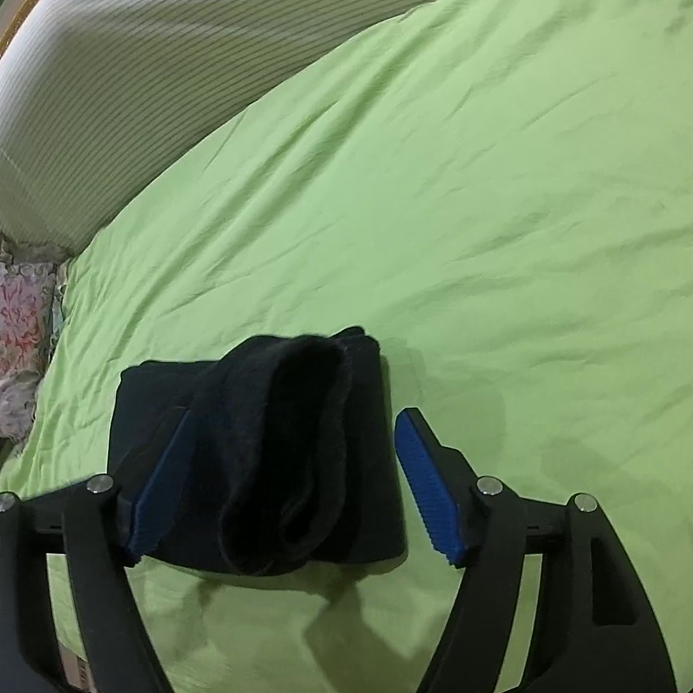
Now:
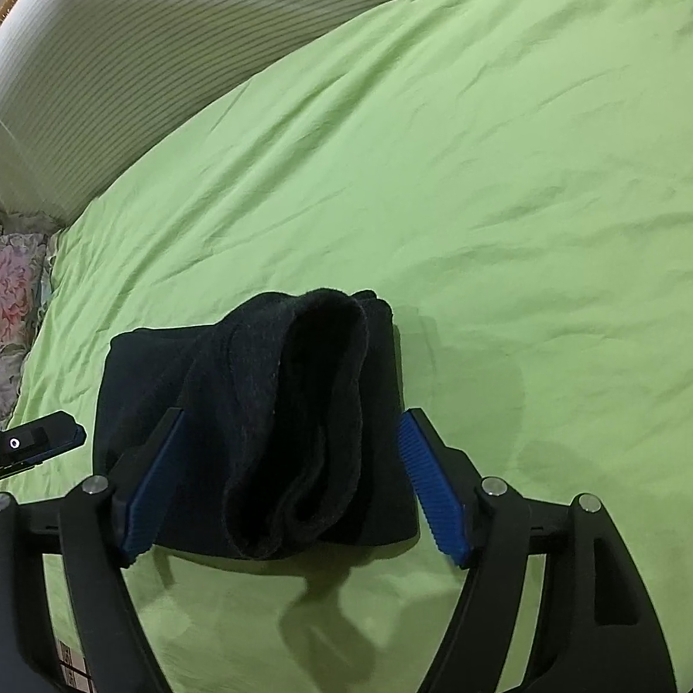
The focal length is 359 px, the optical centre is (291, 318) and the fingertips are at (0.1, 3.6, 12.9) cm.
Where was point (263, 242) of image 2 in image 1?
[261, 276]
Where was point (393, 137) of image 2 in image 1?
[382, 167]
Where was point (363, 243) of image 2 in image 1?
[353, 277]
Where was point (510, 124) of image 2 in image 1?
[496, 148]
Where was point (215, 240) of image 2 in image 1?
[216, 273]
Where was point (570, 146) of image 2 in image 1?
[555, 167]
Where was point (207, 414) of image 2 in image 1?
[205, 446]
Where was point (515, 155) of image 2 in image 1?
[500, 181]
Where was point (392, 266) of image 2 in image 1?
[380, 299]
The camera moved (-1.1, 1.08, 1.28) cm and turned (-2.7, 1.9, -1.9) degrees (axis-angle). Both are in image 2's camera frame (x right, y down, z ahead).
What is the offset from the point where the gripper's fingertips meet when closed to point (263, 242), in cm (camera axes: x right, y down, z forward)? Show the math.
Same point in image 1: (261, 276)
Lens distortion: too large to triangulate
Depth by eye ≈ 29.7 cm
Right of the camera = (x - centre x) * depth / focal length = (263 - 291) * 29.7 / 359 = -2.3 cm
Down from the camera = (y - centre y) * depth / focal length = (242 - 318) * 29.7 / 359 = -6.3 cm
Offset = (right, down, depth) - fingertips = (-2.3, -6.3, 29.7) - (0.1, 3.6, 12.9) = (-2.4, -9.9, 16.8) cm
Between the fingers? no
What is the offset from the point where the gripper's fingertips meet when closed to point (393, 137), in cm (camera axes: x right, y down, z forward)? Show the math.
Same point in image 1: (382, 167)
Lens distortion: too large to triangulate
Depth by eye ≈ 25.3 cm
Right of the camera ≈ 8.1 cm
Down from the camera ≈ -14.5 cm
Offset = (right, down, depth) - fingertips = (8.1, -14.5, 25.3) - (0.1, 3.6, 12.9) = (8.0, -18.1, 12.4) cm
Between the fingers? no
